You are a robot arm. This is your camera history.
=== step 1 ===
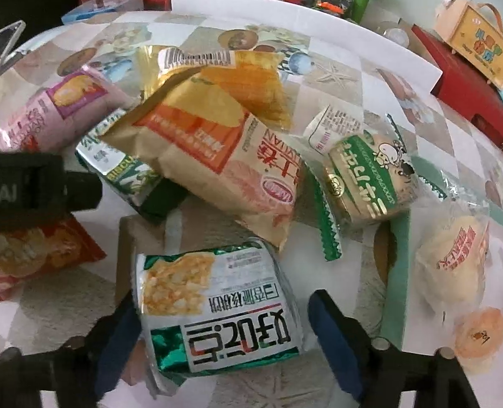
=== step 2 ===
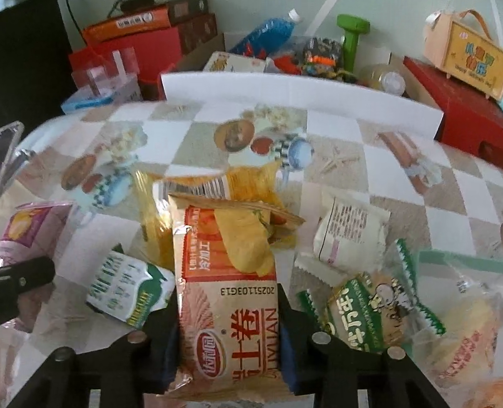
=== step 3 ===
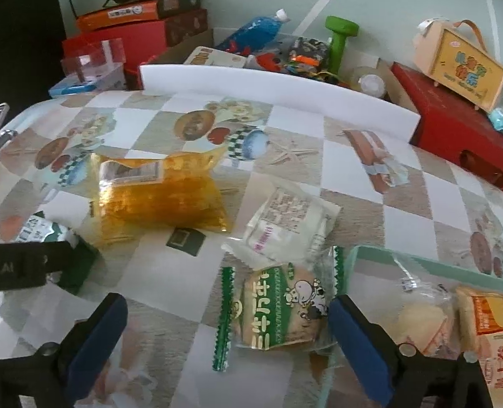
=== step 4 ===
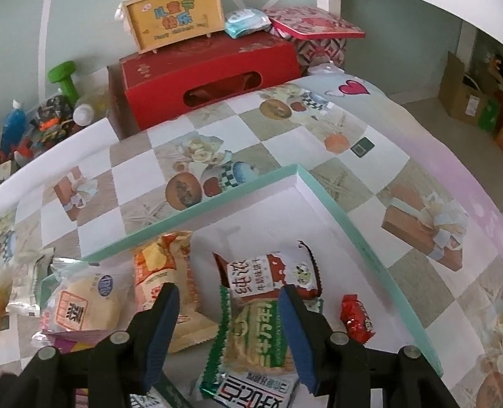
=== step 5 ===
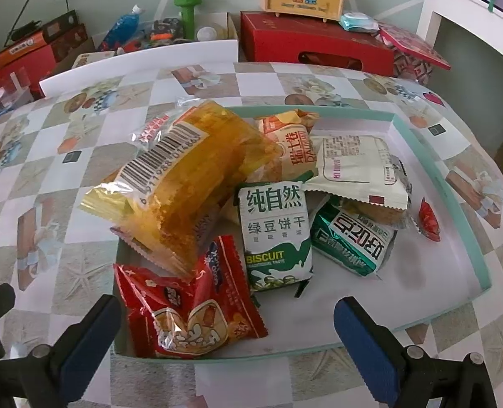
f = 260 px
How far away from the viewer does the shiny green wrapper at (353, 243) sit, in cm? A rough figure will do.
16 centimeters

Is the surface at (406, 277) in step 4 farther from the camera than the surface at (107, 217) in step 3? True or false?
true

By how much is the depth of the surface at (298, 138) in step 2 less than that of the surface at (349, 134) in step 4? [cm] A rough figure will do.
4 centimeters

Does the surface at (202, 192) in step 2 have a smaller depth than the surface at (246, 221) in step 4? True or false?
true

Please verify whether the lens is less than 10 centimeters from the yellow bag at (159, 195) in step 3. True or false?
false

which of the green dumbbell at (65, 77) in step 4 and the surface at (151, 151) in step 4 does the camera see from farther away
the green dumbbell at (65, 77) in step 4

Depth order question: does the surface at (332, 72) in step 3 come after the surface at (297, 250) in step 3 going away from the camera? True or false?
true

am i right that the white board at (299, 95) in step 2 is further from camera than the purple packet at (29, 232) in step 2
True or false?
true

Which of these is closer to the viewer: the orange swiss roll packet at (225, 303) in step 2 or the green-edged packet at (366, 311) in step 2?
the orange swiss roll packet

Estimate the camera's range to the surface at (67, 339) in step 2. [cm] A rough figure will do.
13 centimeters

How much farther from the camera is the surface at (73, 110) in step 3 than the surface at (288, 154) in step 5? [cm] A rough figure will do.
8 centimeters

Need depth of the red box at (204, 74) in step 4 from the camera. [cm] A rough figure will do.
41 centimeters

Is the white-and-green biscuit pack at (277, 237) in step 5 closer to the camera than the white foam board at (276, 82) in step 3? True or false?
true

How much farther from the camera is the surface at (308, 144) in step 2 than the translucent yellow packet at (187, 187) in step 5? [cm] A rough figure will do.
13 centimeters

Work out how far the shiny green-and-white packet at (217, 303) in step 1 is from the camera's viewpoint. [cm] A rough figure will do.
10 centimeters

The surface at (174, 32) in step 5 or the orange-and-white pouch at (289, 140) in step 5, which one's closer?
the orange-and-white pouch at (289, 140) in step 5

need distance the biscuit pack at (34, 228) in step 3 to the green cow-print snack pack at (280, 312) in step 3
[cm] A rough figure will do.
19 centimeters

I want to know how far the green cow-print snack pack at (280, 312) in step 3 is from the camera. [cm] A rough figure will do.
12 centimeters

